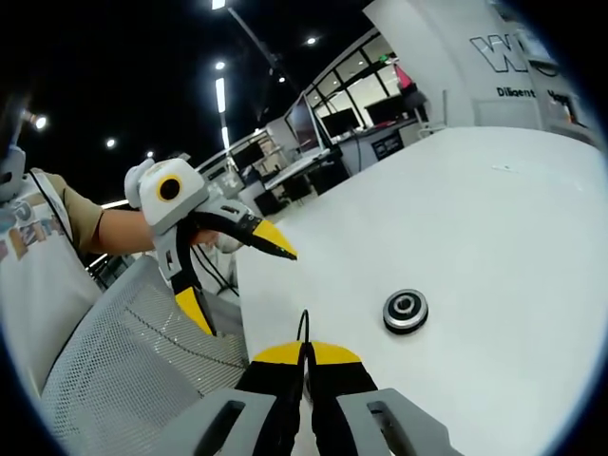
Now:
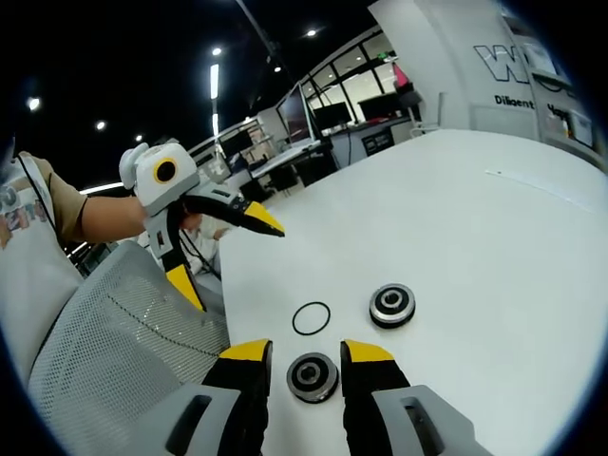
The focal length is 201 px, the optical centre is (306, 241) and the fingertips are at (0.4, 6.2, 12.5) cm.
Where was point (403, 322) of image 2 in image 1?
[416, 327]
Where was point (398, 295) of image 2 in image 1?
[410, 301]
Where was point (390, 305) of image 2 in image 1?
[403, 311]
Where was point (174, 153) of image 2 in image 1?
[178, 170]
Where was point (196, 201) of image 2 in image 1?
[206, 218]
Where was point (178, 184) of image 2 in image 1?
[184, 202]
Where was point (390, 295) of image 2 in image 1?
[403, 301]
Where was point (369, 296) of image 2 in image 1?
[382, 303]
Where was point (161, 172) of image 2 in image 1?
[164, 190]
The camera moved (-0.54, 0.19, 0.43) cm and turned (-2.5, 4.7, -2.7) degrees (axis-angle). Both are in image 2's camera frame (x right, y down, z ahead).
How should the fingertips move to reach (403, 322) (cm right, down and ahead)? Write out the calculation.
Same point in image 1: (416, 327)
Lens distortion: too large to triangulate
Estimated depth: about 14.7 cm
Right of the camera: about 8.3 cm
Down from the camera: about 6.9 cm
Offset = (right, down, depth) - fingertips = (8.3, 6.9, 14.7) - (0.4, 6.2, 12.5) = (7.9, 0.7, 2.2) cm
Between the fingers? no
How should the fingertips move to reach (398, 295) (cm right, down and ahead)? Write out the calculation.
Same point in image 1: (410, 301)
Lens distortion: too large to triangulate
Estimated depth: about 16.0 cm
Right of the camera: about 8.2 cm
Down from the camera: about 4.8 cm
Offset = (right, down, depth) - fingertips = (8.2, 4.8, 16.0) - (0.4, 6.2, 12.5) = (7.8, -1.4, 3.5) cm
Between the fingers? no
